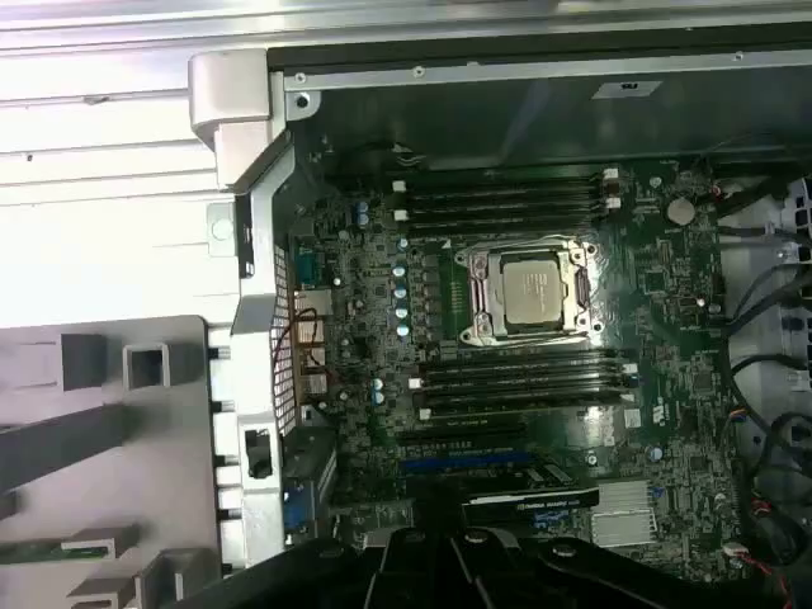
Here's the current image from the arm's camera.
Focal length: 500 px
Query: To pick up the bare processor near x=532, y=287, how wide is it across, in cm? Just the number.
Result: 4.2
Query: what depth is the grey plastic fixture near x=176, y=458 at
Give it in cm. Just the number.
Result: 36.3
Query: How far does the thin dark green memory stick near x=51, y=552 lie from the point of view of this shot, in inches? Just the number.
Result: 13.5
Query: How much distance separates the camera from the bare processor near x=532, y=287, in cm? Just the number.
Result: 35.3
